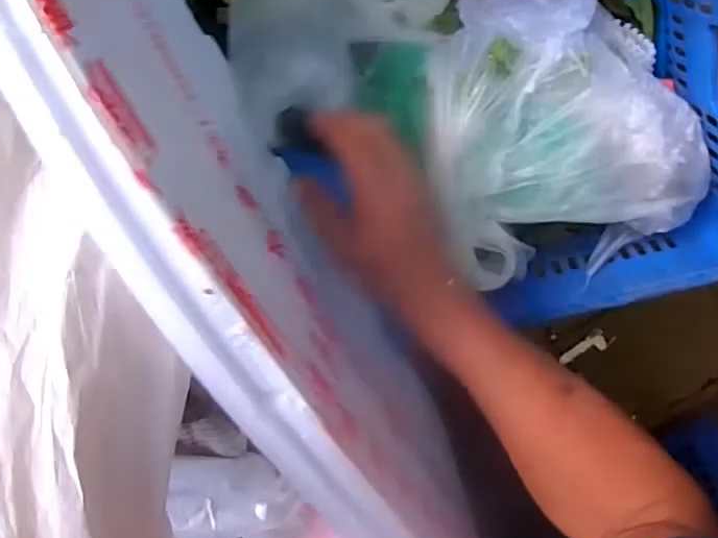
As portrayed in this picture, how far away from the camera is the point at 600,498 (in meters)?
0.375

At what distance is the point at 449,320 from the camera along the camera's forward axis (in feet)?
1.319

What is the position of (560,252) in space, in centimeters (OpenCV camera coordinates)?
(21.5, -1.6, 66.2)

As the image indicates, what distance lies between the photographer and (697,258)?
1.916ft

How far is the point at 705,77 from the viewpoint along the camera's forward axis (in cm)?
56.5

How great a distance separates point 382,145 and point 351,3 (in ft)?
1.042

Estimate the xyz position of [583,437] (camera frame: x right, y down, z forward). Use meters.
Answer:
(0.140, 0.111, 0.382)

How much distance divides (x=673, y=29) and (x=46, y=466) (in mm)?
690

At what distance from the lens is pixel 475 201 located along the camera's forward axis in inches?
22.46

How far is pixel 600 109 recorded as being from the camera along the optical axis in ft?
1.867

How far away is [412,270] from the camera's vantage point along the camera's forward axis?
0.402m

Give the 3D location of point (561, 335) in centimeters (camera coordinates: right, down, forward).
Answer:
(34.0, 11.7, 104.7)

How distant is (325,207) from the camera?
1.392ft

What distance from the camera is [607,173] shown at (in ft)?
1.855
